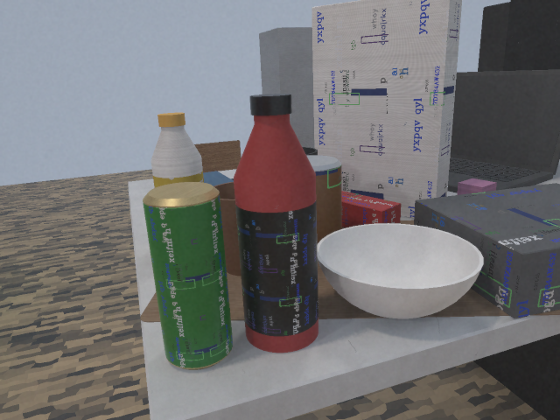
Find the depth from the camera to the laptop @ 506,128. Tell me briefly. It's roughly 86.0 centimetres from the lens.
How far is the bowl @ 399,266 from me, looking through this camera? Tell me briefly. Estimated at 44.5 centimetres.
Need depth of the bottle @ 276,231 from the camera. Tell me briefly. Maybe 30.6 centimetres.
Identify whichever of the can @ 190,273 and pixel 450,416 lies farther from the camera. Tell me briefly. Pixel 450,416 is more distant.
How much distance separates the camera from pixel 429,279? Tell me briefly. The camera is 42.2 centimetres from pixel 429,279.
